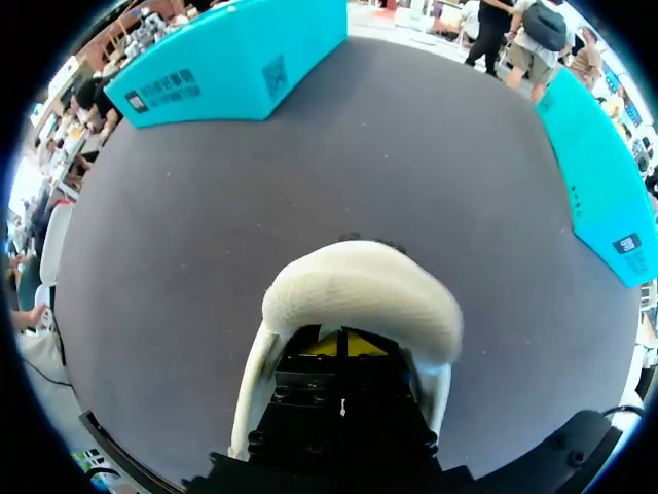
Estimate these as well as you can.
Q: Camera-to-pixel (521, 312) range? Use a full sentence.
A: In camera coordinates, pixel (521, 312) has a depth of 14.1 centimeters.
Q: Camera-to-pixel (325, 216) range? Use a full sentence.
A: In camera coordinates, pixel (325, 216) has a depth of 16.5 centimeters.
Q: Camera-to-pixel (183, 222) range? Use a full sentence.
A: In camera coordinates, pixel (183, 222) has a depth of 16.6 centimeters.
